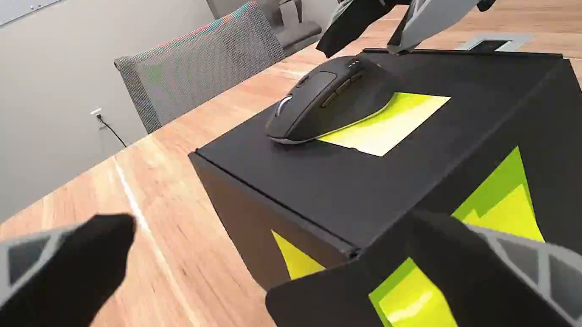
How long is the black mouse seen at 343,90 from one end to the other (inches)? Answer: About 4.0 in.
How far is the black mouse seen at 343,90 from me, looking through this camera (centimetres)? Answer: About 30.4 cm.
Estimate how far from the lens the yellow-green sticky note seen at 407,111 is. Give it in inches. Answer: About 11.3 in.
